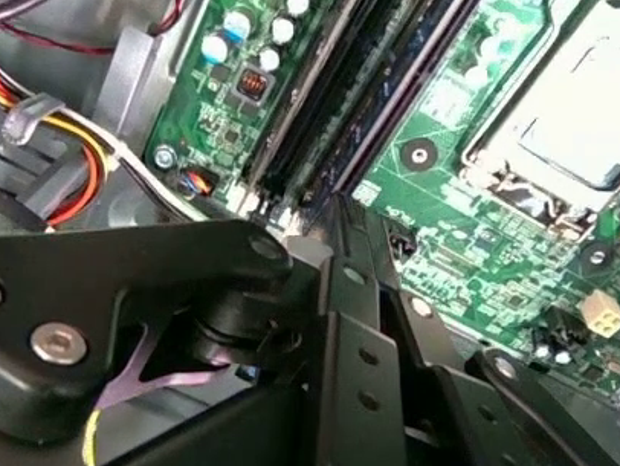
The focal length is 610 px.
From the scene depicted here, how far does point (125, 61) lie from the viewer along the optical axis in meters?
0.198

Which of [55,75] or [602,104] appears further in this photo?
[55,75]

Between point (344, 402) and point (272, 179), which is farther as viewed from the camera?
point (272, 179)

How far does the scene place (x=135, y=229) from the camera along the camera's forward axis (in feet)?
0.337

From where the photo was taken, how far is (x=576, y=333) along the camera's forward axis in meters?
0.225

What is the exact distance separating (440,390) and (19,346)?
0.064m

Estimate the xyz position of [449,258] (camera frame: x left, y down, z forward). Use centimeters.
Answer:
(-5.1, 1.0, 22.1)

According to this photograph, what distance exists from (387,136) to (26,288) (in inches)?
5.37

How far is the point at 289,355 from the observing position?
113mm

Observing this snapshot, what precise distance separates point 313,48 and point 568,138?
0.083 metres

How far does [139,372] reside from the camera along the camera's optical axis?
0.101m

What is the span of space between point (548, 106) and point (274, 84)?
0.083 m

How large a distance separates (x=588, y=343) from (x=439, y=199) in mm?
86

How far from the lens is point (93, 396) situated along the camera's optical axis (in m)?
0.073

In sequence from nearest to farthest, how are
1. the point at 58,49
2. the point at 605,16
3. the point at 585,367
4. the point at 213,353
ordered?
1. the point at 213,353
2. the point at 605,16
3. the point at 58,49
4. the point at 585,367

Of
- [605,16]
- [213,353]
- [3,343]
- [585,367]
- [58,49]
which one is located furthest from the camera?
[585,367]

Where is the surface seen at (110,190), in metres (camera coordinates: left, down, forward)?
(0.075, -0.016, 0.229)

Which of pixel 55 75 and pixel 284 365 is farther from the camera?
pixel 55 75

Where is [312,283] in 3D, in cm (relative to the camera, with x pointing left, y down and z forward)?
(0.0, 1.1, 12.6)

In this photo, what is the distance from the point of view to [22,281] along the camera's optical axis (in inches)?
3.12

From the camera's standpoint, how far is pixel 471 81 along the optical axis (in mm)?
185

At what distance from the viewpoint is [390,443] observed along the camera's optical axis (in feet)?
0.253

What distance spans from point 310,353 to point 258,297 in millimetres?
20
